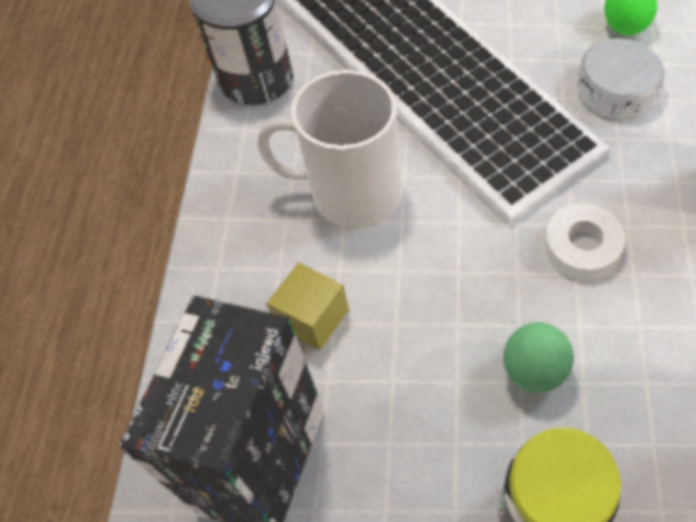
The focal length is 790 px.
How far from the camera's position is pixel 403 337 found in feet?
2.178

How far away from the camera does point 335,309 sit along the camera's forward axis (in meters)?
0.656

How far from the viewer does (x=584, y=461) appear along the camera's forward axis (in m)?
0.492

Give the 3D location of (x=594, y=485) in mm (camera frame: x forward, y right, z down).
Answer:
(483, 157, 145)

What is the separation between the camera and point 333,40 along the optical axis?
32.87 inches

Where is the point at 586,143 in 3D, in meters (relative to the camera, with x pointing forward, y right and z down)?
(0.730, 0.227, -0.114)

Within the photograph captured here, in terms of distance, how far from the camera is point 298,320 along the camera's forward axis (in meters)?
0.636

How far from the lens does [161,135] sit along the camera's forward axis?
203.7 centimetres

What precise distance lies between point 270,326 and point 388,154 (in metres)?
0.222

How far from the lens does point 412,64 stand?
80.5 centimetres

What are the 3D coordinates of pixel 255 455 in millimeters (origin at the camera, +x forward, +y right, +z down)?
(500, -55, 120)

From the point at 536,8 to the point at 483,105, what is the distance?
6.77 inches

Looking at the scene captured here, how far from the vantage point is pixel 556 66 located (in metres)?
0.807

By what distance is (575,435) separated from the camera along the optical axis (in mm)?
502
